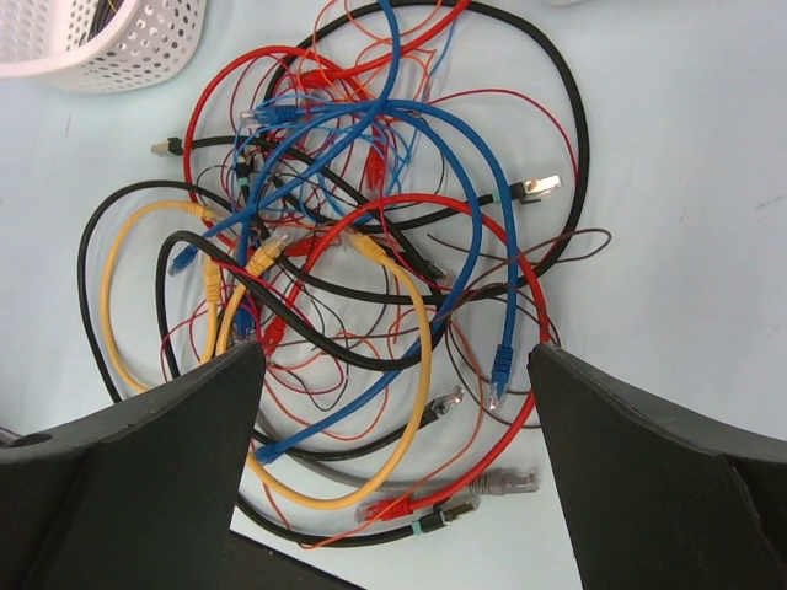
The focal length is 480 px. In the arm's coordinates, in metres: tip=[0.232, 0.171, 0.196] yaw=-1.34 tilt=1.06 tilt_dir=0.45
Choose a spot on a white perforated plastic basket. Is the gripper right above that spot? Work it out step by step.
White perforated plastic basket: pixel (149, 39)
Spot straight below the gripper: (495, 357)
Gap right in the picture ≈ -0.256 m
Gap up in the picture ≈ 0.250 m
Picture right, in the arm's axes = (cos(yaw), sin(yaw)) = (cos(-1.34), sin(-1.34)) = (0.229, -0.973)
Picture up, in the arm's axes = (-sin(yaw), cos(yaw)) = (0.973, 0.229)
Move = gap right · picture right + gap up · picture up = -0.256 · (0.229, -0.973) + 0.250 · (0.973, 0.229) = (0.185, 0.306) m
Goal = tip + move = (0.232, 0.171) + (0.185, 0.306) = (0.417, 0.477) m
Length of the move = √(0.185² + 0.306²) = 0.358 m
Lined up (within 0.02 m)? 0.358 ≥ 0.02, so no
